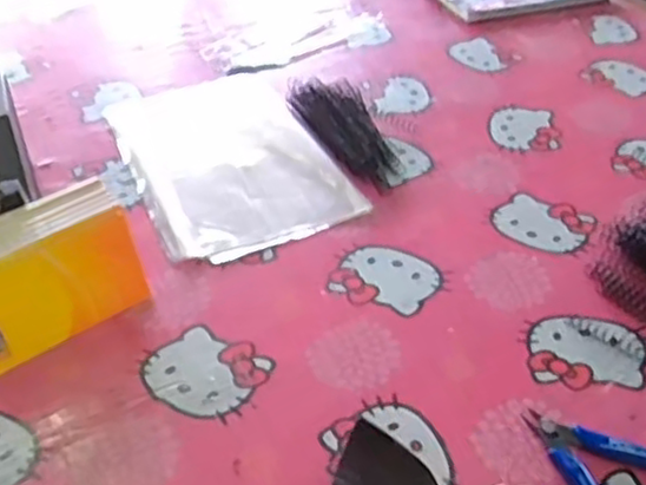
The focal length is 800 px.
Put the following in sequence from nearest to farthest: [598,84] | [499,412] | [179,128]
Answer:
[499,412]
[179,128]
[598,84]

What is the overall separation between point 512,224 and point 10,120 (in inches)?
16.62

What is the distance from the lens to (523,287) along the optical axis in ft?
2.049

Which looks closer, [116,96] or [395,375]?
[395,375]

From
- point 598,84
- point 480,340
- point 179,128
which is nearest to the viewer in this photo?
point 480,340

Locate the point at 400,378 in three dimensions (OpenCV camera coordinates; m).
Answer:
(0.054, 0.094, 0.553)

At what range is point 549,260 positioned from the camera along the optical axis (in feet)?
2.123

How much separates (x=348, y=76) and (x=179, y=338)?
0.408m

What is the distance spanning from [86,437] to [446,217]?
341 mm

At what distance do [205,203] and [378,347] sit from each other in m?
0.221

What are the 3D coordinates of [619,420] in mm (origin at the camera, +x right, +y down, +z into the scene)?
(195, 117, 524)

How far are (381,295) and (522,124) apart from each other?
29.4 cm

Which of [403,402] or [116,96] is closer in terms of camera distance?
[403,402]

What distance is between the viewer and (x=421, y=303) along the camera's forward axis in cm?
60.9

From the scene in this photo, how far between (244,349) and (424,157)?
0.943 feet

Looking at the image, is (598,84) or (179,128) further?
(598,84)

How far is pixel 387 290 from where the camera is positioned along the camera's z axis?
62.0cm

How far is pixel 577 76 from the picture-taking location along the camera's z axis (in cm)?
88.3

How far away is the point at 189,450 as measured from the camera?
0.509 meters

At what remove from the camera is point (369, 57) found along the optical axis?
0.908 meters

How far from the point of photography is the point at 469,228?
26.55 inches

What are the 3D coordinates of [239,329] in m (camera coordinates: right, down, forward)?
(-0.061, 0.064, 0.586)

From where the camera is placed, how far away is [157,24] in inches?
39.12
